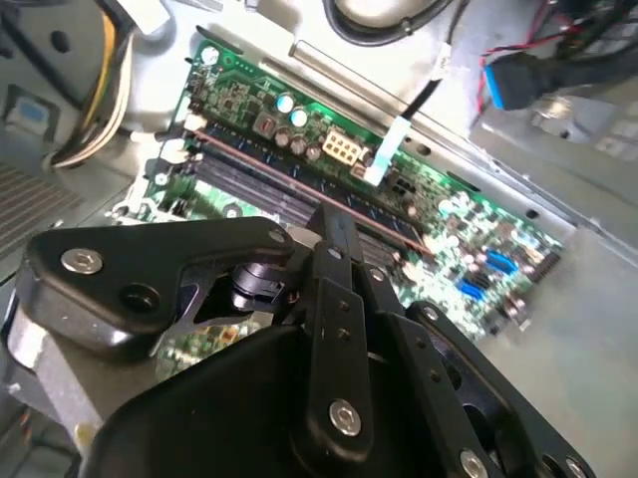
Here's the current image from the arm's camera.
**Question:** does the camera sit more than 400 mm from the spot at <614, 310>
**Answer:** no

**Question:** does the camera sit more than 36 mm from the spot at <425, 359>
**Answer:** yes

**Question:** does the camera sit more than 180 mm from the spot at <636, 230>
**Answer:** no

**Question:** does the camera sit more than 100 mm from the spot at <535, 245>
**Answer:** yes

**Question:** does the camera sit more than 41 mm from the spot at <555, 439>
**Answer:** yes

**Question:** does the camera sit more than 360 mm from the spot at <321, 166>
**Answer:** no

